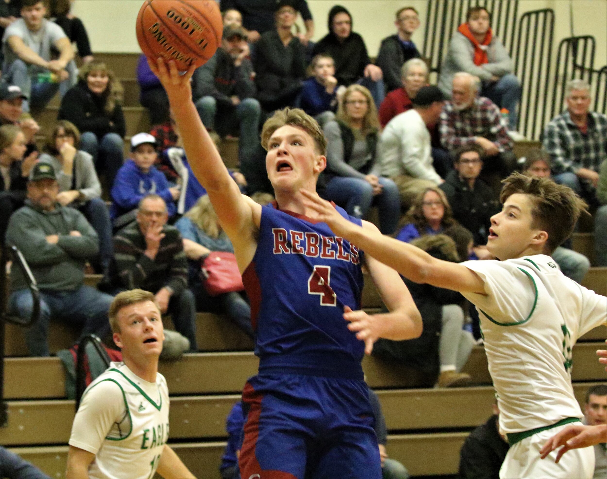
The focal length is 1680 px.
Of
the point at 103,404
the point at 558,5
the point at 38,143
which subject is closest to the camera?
the point at 103,404

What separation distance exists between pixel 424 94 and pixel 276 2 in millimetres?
3368

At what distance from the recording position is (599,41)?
2214cm

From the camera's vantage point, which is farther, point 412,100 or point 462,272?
point 412,100

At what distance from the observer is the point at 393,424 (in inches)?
513

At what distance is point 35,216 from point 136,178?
74.6 inches

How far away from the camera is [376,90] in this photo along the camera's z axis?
18234 mm

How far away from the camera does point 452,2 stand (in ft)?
75.9

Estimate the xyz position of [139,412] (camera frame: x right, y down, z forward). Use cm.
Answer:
(-84, 89, 865)

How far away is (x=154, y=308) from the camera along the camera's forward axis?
9.09 metres

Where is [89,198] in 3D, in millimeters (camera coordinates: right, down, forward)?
(-1807, -344, 14228)

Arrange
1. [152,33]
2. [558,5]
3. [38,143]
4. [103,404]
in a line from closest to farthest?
[152,33]
[103,404]
[38,143]
[558,5]

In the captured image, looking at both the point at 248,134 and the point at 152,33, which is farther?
the point at 248,134

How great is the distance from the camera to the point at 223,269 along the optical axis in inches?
528

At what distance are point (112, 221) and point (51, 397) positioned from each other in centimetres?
282

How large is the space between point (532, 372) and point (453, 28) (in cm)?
1693

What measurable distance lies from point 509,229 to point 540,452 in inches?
35.8

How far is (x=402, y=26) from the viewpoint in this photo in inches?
768

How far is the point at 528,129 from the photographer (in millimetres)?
22743

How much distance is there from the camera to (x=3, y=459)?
9.60 metres

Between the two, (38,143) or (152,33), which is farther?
(38,143)

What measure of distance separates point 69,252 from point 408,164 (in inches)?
169

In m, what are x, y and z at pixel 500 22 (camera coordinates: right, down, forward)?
(2.67, -2.95, 22.90)
